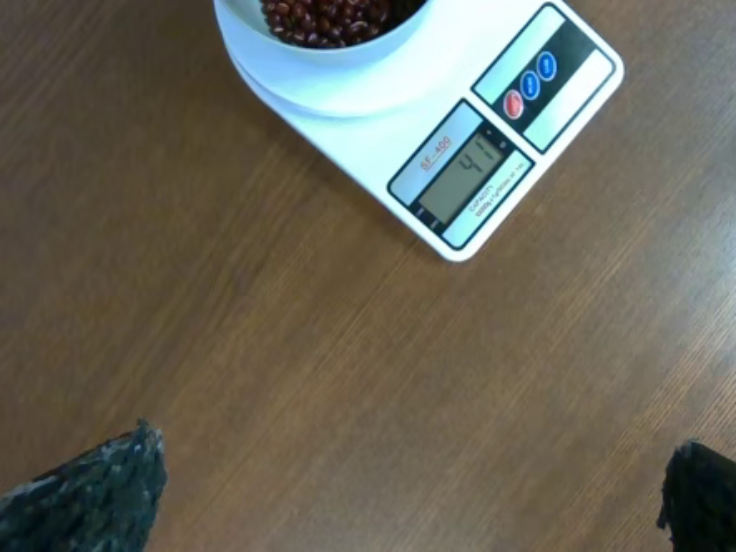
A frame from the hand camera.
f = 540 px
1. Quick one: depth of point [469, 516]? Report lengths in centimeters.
Roughly 31.0cm
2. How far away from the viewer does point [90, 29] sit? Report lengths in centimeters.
Roughly 35.2cm
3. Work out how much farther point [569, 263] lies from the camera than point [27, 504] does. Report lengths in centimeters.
Roughly 23.8cm
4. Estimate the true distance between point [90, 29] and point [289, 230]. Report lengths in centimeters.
Roughly 17.9cm
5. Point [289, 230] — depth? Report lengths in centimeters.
Roughly 33.0cm
